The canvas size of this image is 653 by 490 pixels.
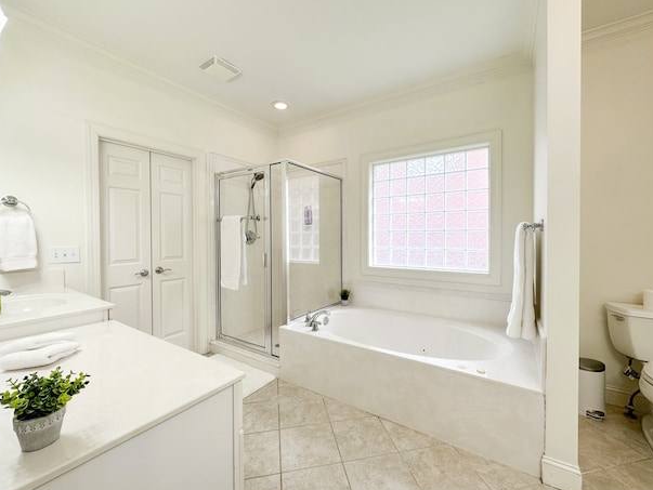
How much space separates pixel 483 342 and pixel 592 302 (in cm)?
82

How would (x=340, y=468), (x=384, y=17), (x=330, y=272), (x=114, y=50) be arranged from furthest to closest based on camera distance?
1. (x=330, y=272)
2. (x=114, y=50)
3. (x=384, y=17)
4. (x=340, y=468)

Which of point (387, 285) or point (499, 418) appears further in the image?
point (387, 285)

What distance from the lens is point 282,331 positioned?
2.39m

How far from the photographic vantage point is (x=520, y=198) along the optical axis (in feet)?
7.21

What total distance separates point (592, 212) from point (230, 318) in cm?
324

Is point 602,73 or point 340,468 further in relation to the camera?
point 602,73

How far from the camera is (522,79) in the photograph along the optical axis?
7.04 ft

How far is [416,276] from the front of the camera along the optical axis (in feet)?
8.77

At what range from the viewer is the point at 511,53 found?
209 cm

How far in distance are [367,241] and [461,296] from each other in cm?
103

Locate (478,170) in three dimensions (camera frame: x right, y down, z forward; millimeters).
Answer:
(1354, -668, 2427)

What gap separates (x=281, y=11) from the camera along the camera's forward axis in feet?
5.62

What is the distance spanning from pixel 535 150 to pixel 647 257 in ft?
3.40

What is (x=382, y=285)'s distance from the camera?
286 centimetres

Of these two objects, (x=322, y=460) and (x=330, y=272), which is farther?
(x=330, y=272)

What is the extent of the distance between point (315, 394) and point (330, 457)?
614mm

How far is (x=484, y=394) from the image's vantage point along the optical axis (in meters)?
1.54

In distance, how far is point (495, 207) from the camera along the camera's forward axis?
230cm

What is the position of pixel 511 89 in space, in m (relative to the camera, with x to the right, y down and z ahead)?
(1.50, -1.26, 2.19)

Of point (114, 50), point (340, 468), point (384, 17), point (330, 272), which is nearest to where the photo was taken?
point (340, 468)

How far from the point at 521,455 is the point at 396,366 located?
73 centimetres

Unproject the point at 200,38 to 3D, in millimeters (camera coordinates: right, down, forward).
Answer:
(-893, -1478, 1951)
